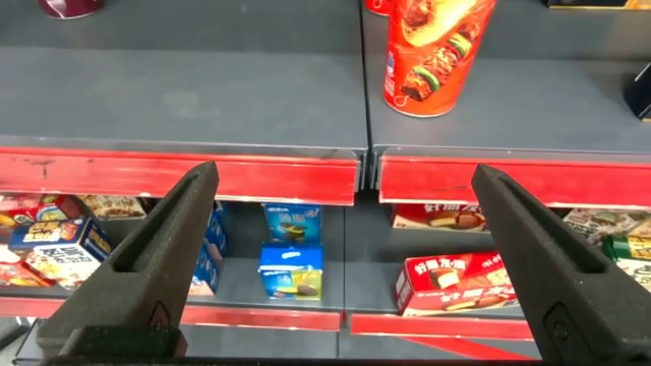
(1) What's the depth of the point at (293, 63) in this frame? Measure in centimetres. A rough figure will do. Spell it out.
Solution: Thirty-four centimetres.
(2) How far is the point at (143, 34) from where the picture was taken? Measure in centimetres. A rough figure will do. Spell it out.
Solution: Thirty-seven centimetres.
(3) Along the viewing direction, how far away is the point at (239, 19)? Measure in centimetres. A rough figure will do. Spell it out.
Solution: Thirty-nine centimetres.
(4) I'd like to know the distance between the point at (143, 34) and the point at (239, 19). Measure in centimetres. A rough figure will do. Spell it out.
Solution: Eleven centimetres.
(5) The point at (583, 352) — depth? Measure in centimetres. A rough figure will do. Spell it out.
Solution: Seven centimetres.
